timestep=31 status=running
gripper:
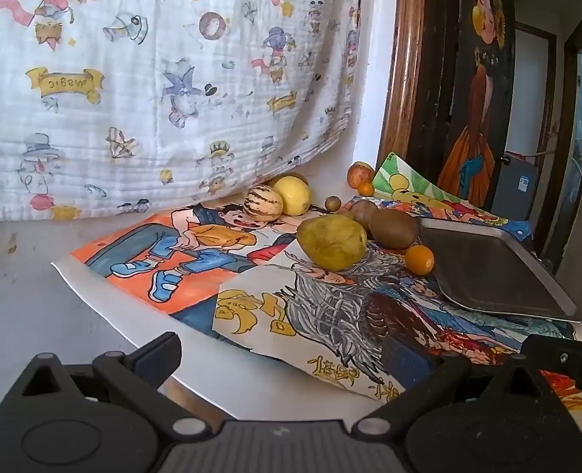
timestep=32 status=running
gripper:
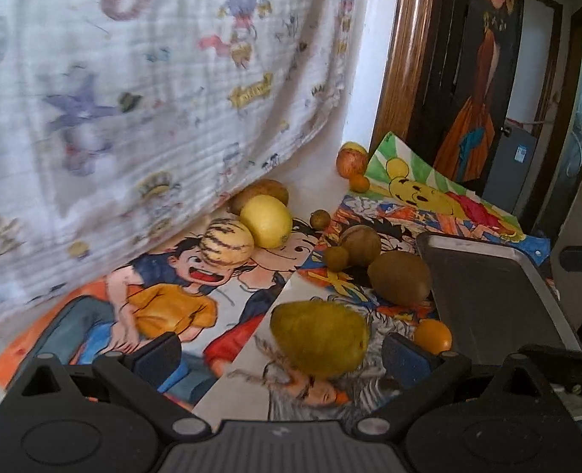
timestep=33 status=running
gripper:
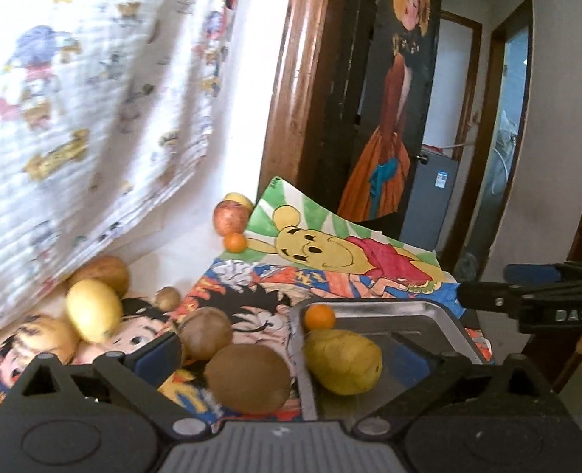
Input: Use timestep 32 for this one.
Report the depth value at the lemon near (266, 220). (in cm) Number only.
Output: 33.0
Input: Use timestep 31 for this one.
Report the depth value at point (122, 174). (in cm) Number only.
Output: 26.4
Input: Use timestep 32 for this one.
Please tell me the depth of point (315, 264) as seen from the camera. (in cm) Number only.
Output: 33.7
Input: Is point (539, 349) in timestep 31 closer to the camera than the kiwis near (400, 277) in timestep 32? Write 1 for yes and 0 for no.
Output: 1
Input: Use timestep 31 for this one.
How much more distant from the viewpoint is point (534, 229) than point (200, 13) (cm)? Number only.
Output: 173.4
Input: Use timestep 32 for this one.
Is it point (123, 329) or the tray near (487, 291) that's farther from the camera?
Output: tray near (487, 291)
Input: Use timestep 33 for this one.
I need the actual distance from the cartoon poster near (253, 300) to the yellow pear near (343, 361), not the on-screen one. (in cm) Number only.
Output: 16.3
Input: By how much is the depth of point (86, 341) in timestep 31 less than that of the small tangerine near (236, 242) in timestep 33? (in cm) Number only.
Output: 19.6
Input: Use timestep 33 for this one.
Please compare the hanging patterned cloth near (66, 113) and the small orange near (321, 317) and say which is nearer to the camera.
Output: hanging patterned cloth
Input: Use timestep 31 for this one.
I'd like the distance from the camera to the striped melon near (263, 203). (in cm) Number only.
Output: 39.6
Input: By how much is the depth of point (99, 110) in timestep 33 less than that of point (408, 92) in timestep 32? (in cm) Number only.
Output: 35.9
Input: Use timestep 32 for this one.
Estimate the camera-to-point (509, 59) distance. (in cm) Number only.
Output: 98.9
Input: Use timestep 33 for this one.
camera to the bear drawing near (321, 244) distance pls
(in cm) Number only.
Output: 56.7
